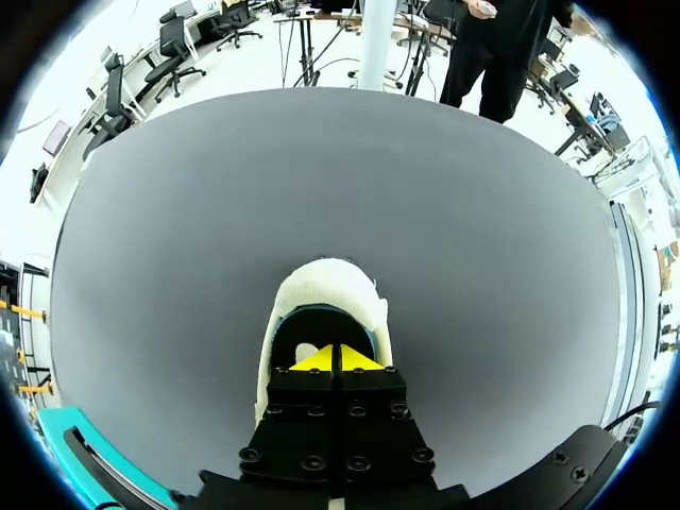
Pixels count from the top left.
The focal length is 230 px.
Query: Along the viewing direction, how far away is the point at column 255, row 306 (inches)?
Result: 8.0 in or so.
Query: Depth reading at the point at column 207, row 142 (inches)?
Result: About 10.2 in.
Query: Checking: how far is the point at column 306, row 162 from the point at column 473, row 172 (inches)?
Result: Best guess: 8.7 in.
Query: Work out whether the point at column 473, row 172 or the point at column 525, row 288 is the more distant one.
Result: I'd go with the point at column 473, row 172.
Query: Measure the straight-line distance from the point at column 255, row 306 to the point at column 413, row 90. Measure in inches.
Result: Looks like 52.2 in.
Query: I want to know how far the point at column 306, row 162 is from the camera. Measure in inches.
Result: Around 9.7 in.
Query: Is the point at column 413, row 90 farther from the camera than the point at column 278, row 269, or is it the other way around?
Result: The point at column 413, row 90 is the more distant one.
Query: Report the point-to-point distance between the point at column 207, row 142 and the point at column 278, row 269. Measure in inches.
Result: approx 9.2 in
